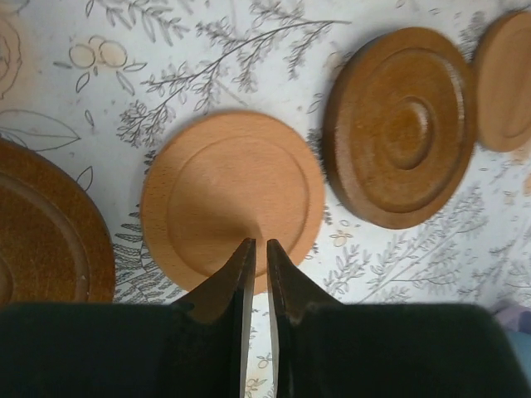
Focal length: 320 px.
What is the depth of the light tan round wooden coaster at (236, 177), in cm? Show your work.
Real size ~ 8.8 cm
Edges: (142, 198), (323, 204)
Size in the image = sqrt((323 - 142)**2 + (204 - 198)**2) = 181 px
Distance = focal length * real size / size in the image = 320 * 8.8 / 181 = 15.6 cm
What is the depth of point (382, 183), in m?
0.179
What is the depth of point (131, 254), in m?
0.139
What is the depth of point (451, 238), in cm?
23.4
